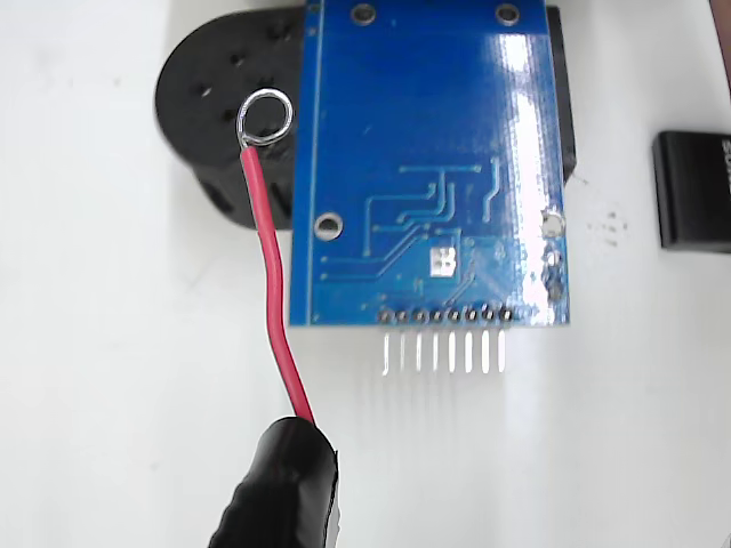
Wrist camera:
Which would the camera see as farther away: the surface at 221,102 or the surface at 30,280? Reply in plain English.
Answer:
It would be the surface at 30,280.
Which would the camera see as farther away: the surface at 412,42 or the surface at 653,446? Reply in plain English.
Answer:
It would be the surface at 653,446.
Which would the camera see as farther away: the surface at 347,201 or the surface at 15,482? Reply in plain English.
Answer:
It would be the surface at 15,482.
